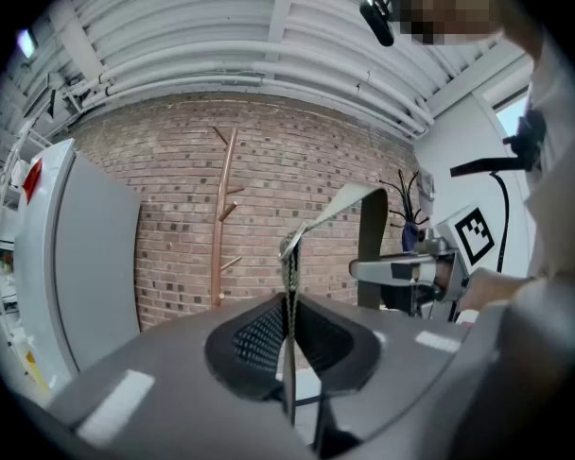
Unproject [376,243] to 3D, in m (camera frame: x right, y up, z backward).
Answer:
(0.116, -0.018, -0.167)

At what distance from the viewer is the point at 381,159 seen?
116.5 cm

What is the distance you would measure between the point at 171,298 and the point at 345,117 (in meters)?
2.04

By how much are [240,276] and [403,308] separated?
2.496 ft

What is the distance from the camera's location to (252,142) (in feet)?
2.89

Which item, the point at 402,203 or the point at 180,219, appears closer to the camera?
the point at 180,219

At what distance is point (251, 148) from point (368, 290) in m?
1.01

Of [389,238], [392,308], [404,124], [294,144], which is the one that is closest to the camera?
[392,308]

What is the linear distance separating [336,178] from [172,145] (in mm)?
1210

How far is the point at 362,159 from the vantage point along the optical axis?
1.09m

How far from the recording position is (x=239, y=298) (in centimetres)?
74.6

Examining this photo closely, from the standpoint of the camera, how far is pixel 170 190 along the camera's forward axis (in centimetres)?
72.6

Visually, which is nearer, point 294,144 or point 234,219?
point 234,219

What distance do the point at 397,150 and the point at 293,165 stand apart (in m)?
1.38

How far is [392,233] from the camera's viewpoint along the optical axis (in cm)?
105.2

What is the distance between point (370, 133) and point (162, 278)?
2128mm

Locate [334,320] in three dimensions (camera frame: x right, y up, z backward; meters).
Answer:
(0.023, -0.046, -0.063)

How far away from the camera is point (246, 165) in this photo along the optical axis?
850 mm

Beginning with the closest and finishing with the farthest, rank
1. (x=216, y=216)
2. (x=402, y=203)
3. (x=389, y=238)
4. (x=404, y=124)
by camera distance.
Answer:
(x=216, y=216) → (x=389, y=238) → (x=402, y=203) → (x=404, y=124)

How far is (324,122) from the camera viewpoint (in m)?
1.06

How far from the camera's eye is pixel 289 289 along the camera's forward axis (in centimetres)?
9.8

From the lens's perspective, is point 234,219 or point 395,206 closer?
point 234,219

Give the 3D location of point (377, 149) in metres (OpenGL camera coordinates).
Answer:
(0.912, 0.811, -1.176)
